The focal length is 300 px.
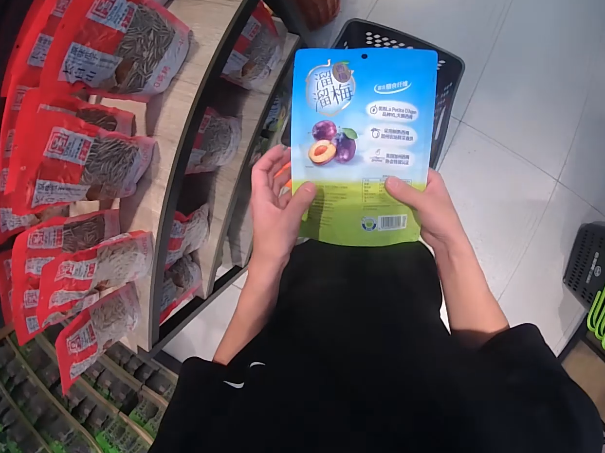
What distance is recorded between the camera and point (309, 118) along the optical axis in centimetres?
34.6

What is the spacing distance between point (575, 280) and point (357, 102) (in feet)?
5.132

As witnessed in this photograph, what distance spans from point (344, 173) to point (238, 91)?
652 mm

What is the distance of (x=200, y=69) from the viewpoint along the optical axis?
19.81 inches

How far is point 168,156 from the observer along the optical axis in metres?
0.557

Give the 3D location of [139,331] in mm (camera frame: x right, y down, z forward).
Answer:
(-438, 265, 666)

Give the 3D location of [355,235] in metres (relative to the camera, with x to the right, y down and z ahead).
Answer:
(0.062, 0.010, 0.348)

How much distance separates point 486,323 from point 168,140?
63.8 cm

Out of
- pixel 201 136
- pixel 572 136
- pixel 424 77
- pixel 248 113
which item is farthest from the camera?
pixel 572 136

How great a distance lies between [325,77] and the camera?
0.328 m

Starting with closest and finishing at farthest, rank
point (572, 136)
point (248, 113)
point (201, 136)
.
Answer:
point (201, 136), point (248, 113), point (572, 136)

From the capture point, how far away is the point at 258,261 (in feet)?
1.135

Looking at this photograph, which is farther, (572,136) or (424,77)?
(572,136)

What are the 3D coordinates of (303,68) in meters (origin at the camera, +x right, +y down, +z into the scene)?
(-0.008, -0.195, 0.338)

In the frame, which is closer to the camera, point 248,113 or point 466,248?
point 466,248

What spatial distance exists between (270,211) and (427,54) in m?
0.265

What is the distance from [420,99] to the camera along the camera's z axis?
0.307 metres

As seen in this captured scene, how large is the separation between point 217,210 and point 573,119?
1667 mm

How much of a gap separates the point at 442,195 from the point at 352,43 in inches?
29.39

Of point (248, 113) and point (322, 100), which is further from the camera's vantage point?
point (248, 113)

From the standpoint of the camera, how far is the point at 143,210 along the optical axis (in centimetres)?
59.4

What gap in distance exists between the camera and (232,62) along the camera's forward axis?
673 millimetres

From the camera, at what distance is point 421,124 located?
0.316 metres
